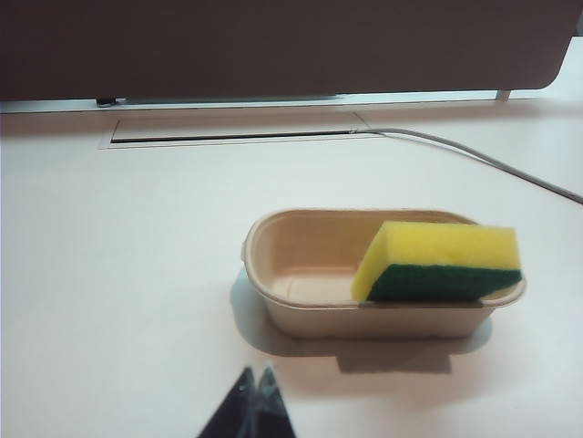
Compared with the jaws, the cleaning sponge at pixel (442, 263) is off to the right.
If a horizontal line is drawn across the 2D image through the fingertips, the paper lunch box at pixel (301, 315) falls above it.
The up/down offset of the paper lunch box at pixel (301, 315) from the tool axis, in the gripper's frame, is 4 in down.
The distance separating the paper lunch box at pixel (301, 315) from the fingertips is 6 in.
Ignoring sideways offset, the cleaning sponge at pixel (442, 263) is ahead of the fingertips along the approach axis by 4 in.
